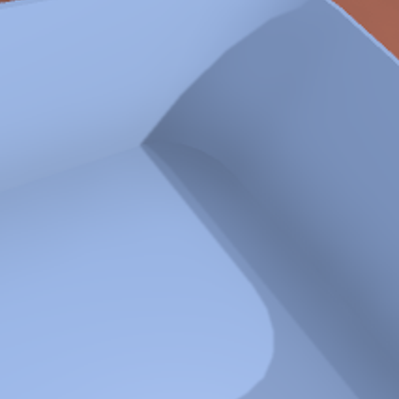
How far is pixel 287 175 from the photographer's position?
0.26 meters

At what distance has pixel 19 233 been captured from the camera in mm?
222

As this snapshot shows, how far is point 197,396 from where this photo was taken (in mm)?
210

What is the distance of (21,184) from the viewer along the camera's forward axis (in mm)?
235

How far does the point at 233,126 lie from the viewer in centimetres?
26.6
